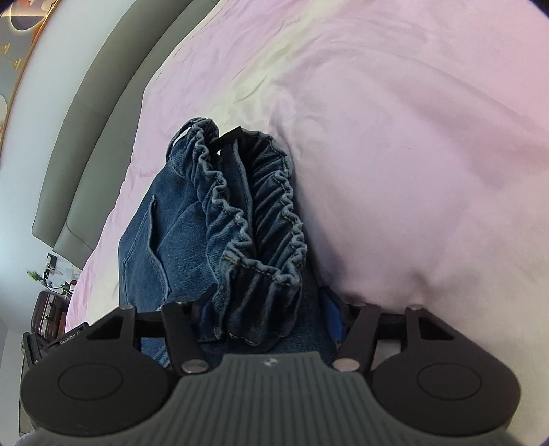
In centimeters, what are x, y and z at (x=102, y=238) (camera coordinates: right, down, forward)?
(-60.7, 2.9, 75.9)

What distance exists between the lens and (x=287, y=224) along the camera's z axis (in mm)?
130

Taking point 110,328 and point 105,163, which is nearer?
point 110,328

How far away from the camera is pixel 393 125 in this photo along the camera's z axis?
0.123 metres

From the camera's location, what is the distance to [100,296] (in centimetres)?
55.1

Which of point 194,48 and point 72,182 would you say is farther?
point 72,182

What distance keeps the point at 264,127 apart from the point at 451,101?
0.181 meters

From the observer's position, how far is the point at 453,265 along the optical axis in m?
0.083

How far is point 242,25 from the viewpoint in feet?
1.348

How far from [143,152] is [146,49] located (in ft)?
1.553

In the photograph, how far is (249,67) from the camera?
35.8 centimetres

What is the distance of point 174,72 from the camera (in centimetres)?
53.8

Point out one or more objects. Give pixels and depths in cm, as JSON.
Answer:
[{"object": "gathered elastic waistband", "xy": [261, 213], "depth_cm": 13.9}, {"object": "grey headboard", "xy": [96, 113], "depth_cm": 77.9}]

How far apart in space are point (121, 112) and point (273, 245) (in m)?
0.985

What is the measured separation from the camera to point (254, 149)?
0.519 ft

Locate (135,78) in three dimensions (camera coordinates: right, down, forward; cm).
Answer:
(-51.1, -56.5, 72.3)

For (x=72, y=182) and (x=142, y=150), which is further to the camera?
(x=72, y=182)

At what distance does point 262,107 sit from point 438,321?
265 millimetres
